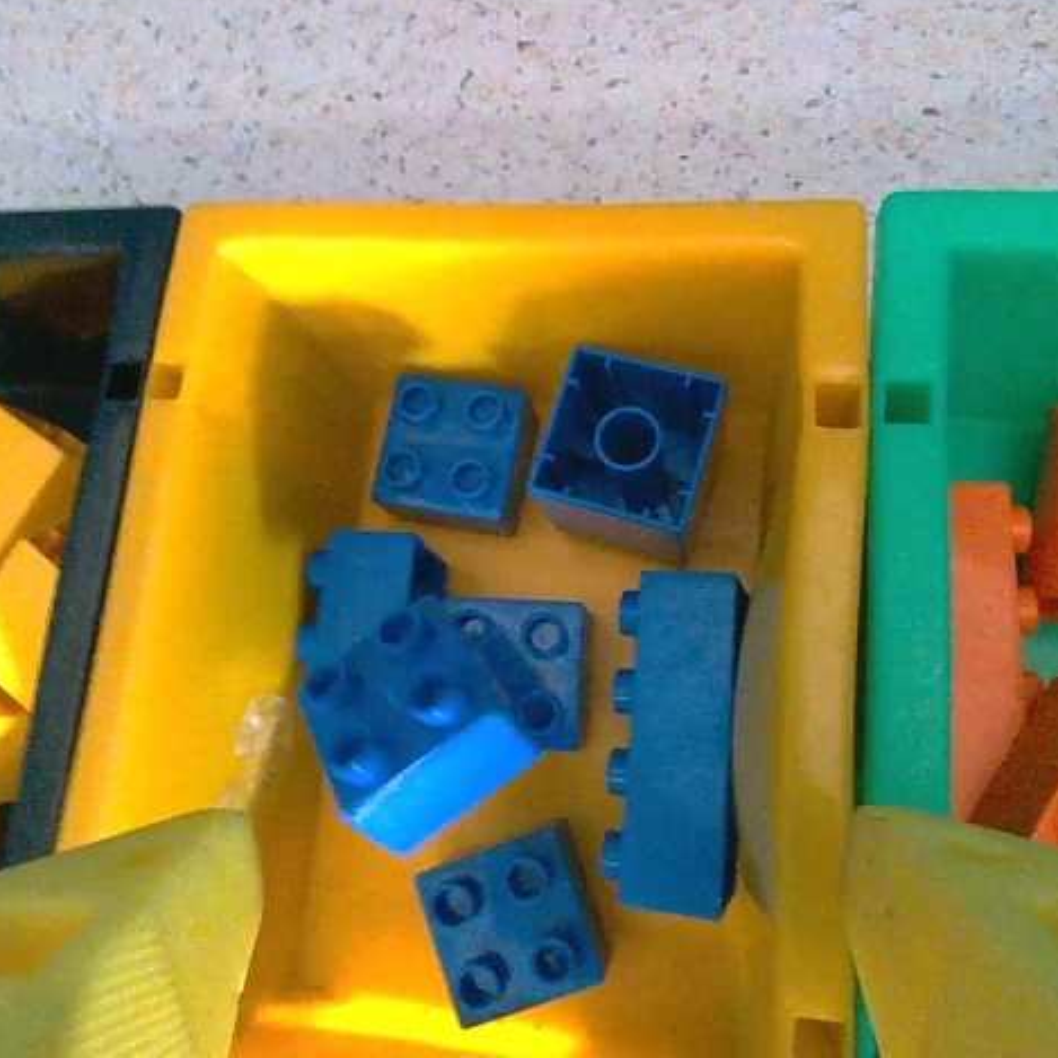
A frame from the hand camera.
- To shrink the gap between the orange brick at pixel (x=991, y=529) and the blue lego at pixel (x=515, y=928), which way in the picture should the orange brick at pixel (x=991, y=529) be slid, left or right?
- Left
- Moving your eyes upward from the bottom of the picture, which do you hit first: the blue lego at pixel (x=515, y=928) or the orange brick at pixel (x=991, y=529)?
- The blue lego
- Would moving the orange brick at pixel (x=991, y=529) rightward in the camera view bring it horizontally closer to the blue lego at pixel (x=515, y=928)?
- No
